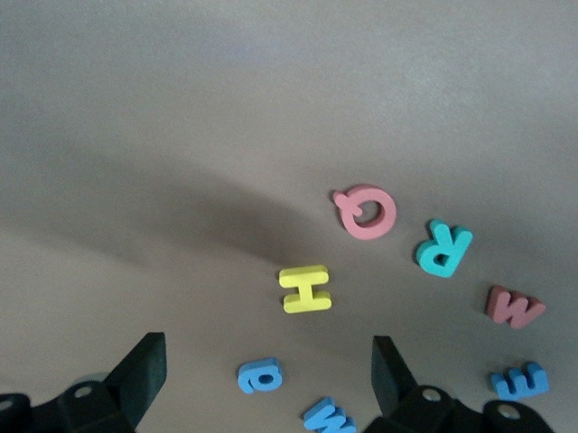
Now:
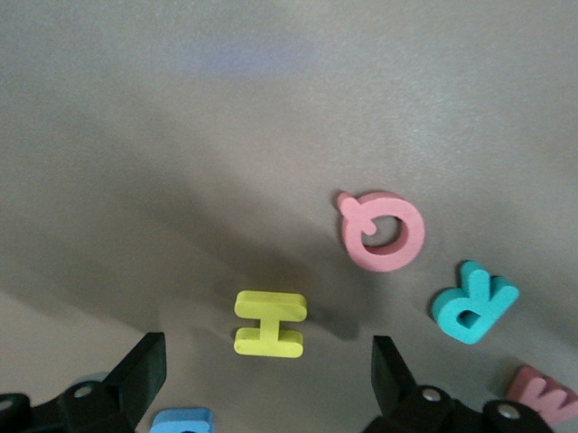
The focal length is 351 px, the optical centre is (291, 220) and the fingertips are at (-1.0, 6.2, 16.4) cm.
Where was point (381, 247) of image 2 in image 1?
[369, 222]
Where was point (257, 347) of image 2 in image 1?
[300, 306]
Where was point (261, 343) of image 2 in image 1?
[302, 303]
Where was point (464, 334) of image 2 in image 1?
[442, 271]
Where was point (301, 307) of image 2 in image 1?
[324, 273]
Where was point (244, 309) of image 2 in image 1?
[285, 282]
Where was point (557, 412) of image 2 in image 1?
[524, 315]
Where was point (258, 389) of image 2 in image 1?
[306, 336]
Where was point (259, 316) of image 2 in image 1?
[297, 284]
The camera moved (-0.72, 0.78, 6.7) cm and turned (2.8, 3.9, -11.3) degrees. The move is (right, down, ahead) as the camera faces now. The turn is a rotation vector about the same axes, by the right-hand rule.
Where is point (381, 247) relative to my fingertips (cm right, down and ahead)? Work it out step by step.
In image 1: (369, 222)
Lens distortion: small
Without the rotation = (369, 222) rotated by (-2.8, -3.9, 11.3) degrees = (341, 252)
Parallax in x = 341 - 381 = -40 px
Pixels from centre = 341 - 291 = 50 px
Depth = (focal length * move right - pixels from centre * move ahead) / parallax = (351 * (-0.72) - 50 * 6.7) / (-40) = (-252.72 - 335) / (-40) = -587.72 / (-40) = 14.7 cm
Right of the camera = (x - centre x) * depth / focal length = (381 - 291) * 14.7 / 351 = 3.8 cm
Down from the camera = (y - centre y) * depth / focal length = (247 - 220) * 14.7 / 351 = 1.1 cm
Offset = (right, down, depth) - fingertips = (3.8, 1.1, 14.7) - (-1.0, 6.2, 16.4) = (4.8, -5.1, -1.7) cm
Between the fingers? no
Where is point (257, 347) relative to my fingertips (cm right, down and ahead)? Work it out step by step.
In image 1: (300, 306)
Lens distortion: small
Without the rotation = (300, 306) rotated by (-2.8, -3.9, 11.3) degrees = (257, 322)
Parallax in y = 322 - 347 = -25 px
Pixels from centre = 322 - 220 = 102 px
Depth = (focal length * move down - pixels from centre * move ahead) / parallax = (351 * 0.78 - 102 * 6.7) / (-25) = (273.78 - 683.4) / (-25) = -409.62 / (-25) = 16.4 cm
Right of the camera = (x - centre x) * depth / focal length = (257 - 291) * 16.4 / 351 = -1.6 cm
Down from the camera = (y - centre y) * depth / focal length = (347 - 220) * 16.4 / 351 = 5.9 cm
Offset = (right, down, depth) - fingertips = (-1.6, 5.9, 16.4) - (-1.0, 6.2, 16.4) = (-0.6, -0.3, 0.0) cm
Between the fingers? yes
